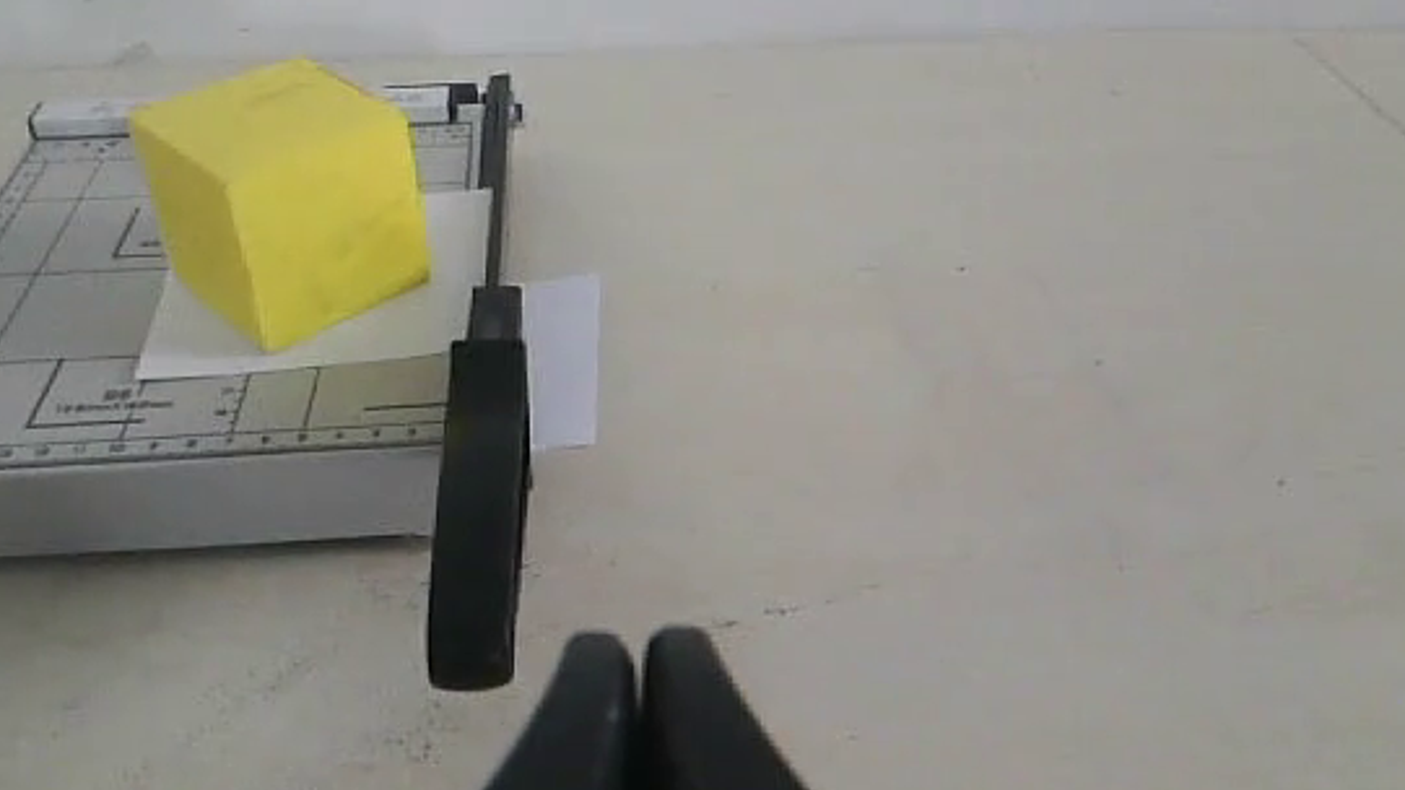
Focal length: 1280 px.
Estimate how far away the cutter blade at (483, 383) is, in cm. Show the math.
Actual span ≈ 1.9 cm
Edge pixels: (450, 380), (528, 387)
Span in pixels = sqrt((528 - 450)^2 + (387 - 380)^2) = 78 px
Distance = focal length * actual span / span in pixels = 1280 * 1.9 / 78 = 31.2 cm
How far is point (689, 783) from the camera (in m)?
0.089
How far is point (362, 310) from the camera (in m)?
0.402
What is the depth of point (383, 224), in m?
0.392
